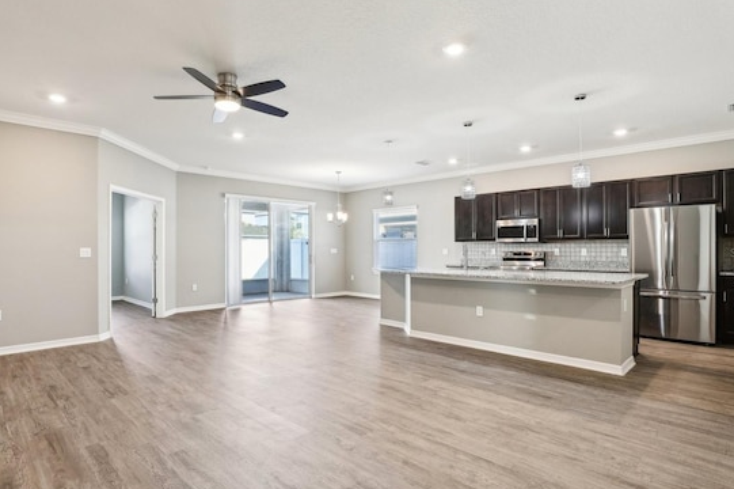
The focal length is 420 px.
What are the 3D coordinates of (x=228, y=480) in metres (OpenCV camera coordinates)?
(-0.75, 1.27, 2.19)

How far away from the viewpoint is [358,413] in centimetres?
310

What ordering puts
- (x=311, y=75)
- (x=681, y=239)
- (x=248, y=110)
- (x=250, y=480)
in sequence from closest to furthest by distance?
(x=250, y=480) < (x=311, y=75) < (x=248, y=110) < (x=681, y=239)

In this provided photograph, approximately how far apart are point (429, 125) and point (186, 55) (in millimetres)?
3040

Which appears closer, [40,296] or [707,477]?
[707,477]

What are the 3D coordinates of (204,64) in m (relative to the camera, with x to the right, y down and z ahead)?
(-1.37, -1.51, 3.47)

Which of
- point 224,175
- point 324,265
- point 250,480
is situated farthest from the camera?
point 324,265

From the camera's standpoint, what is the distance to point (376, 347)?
5165 mm

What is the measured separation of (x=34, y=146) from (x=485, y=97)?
206 inches

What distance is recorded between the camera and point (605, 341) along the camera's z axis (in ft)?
13.9

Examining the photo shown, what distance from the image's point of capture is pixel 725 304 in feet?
17.8

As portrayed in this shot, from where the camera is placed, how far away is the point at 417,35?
122 inches

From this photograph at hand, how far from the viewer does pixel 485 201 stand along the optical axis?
7756 millimetres

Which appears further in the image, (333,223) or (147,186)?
(333,223)

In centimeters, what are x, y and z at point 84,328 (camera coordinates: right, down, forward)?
(-364, 108, 516)

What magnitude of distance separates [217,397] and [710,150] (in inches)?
270

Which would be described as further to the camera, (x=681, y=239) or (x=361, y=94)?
(x=681, y=239)

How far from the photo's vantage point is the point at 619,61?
3.60 m

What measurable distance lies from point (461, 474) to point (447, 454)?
0.74 feet

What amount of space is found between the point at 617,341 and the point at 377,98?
3365mm

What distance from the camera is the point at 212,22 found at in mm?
2850

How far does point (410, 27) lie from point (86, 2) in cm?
212

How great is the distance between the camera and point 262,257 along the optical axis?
31.1ft
